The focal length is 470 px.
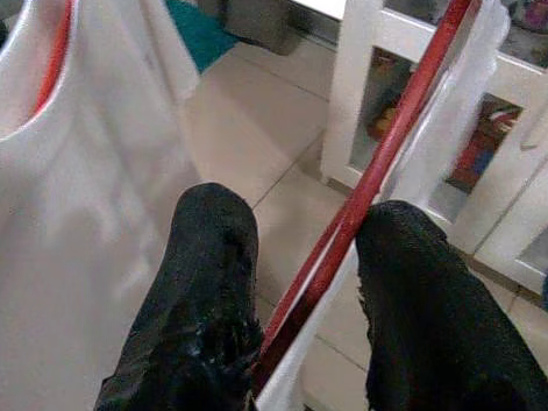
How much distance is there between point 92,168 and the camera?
27.9 cm

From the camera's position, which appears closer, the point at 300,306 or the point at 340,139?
the point at 300,306

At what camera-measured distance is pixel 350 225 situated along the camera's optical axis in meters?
0.10

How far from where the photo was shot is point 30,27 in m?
0.23

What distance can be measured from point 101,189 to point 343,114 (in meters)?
0.65

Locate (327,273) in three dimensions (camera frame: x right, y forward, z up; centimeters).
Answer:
(1.1, 9.6, -1.3)

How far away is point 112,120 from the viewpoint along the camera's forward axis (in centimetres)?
29.8

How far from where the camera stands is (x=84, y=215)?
27.5 cm

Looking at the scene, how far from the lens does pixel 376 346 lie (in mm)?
78

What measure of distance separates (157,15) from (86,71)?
15.0cm

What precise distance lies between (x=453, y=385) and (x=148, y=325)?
0.04 metres

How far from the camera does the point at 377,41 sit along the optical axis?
0.71 m

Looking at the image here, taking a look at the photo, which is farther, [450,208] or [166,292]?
[450,208]

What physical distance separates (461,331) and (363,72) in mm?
751

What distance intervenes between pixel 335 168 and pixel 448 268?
932mm

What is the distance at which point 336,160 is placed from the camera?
0.97 m

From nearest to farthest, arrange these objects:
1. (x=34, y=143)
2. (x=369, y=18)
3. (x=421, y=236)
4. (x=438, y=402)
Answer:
(x=438, y=402) < (x=421, y=236) < (x=34, y=143) < (x=369, y=18)

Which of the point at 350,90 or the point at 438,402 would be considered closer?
the point at 438,402

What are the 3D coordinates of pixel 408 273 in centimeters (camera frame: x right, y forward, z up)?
(2.1, 7.6, -1.1)

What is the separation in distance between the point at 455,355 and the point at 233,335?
0.097 ft

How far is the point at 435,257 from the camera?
78 mm

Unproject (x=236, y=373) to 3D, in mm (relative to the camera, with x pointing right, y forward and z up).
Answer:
(-5, 66, -23)

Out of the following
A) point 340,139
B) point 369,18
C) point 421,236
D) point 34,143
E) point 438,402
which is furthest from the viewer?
point 340,139
